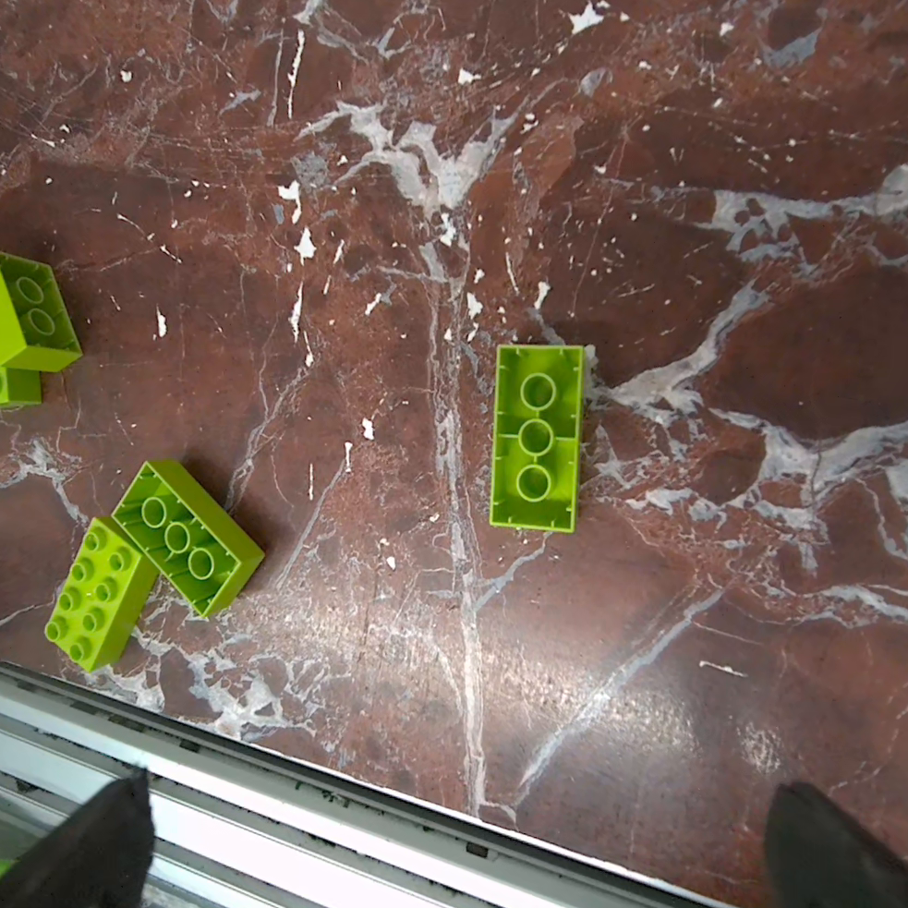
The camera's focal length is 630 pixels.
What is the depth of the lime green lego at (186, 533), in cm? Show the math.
Real size ≈ 4.0 cm
Edge pixels: (154, 564), (218, 504)
Size in the image = √((218 - 154)² + (564 - 504)²) = 88 px
Depth = focal length × real size / size in the image = 630 × 4.0 / 88 = 28.6 cm
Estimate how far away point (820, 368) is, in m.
0.225
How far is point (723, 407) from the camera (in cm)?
23.5
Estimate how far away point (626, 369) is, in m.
0.244
